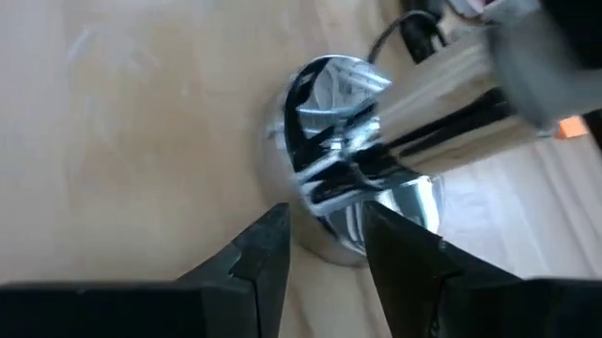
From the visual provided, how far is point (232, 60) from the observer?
0.144 metres

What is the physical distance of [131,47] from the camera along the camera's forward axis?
4.75 inches

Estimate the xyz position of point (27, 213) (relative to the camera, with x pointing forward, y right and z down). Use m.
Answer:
(0.087, -0.078, 0.013)

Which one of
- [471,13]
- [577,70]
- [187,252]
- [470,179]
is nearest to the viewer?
[577,70]

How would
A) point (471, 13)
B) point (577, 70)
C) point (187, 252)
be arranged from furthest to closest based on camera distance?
1. point (471, 13)
2. point (187, 252)
3. point (577, 70)

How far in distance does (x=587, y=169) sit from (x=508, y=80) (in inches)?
14.34

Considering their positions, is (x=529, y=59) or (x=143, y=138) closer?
(x=529, y=59)

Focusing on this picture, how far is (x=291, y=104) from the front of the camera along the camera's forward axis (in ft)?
0.435

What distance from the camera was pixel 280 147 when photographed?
12.9 cm

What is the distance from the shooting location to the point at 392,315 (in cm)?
8.3

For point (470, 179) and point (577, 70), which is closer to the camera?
point (577, 70)

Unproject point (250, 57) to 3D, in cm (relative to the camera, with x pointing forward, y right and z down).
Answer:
(15.0, -2.4, -5.3)

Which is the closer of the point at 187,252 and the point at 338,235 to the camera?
the point at 187,252

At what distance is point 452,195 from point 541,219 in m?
0.109

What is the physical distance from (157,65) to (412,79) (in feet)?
0.319

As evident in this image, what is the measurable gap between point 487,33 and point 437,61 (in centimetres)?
1.6

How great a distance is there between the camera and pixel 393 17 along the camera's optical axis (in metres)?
0.236

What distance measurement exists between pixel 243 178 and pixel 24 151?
0.226 ft

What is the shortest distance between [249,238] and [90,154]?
0.064 metres

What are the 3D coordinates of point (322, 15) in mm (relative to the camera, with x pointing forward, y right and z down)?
(191, 13, -94)

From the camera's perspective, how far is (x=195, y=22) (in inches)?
5.53

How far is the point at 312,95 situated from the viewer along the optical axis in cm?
13.7

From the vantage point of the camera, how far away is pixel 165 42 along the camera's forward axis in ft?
0.423
